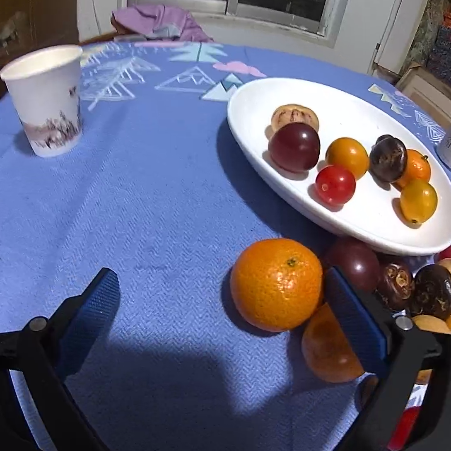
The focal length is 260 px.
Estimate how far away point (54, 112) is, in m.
0.16
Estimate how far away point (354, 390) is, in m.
0.10
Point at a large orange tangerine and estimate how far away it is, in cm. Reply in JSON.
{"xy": [275, 283], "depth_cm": 10.4}
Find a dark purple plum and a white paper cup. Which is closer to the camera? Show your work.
Dark purple plum: at (293, 146), depth ≈ 17.3 cm
White paper cup: at (44, 99), depth ≈ 14.7 cm
Depths: 14.7 < 17.3
Answer: white paper cup
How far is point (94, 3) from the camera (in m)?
0.88
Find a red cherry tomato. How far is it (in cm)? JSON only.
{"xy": [335, 184], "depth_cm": 16.1}
